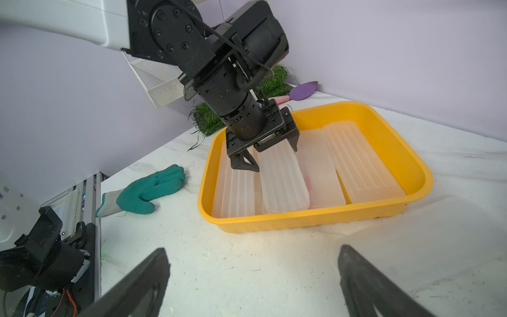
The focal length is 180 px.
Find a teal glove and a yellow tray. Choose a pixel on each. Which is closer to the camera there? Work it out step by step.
Teal glove: at (162, 183), depth: about 44.2 cm
Yellow tray: at (411, 172), depth: about 27.4 cm
Compare the depths: 27.4 < 44.2
Answer: yellow tray
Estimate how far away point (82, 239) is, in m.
0.38
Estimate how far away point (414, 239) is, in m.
0.26
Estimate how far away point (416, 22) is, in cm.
36.6
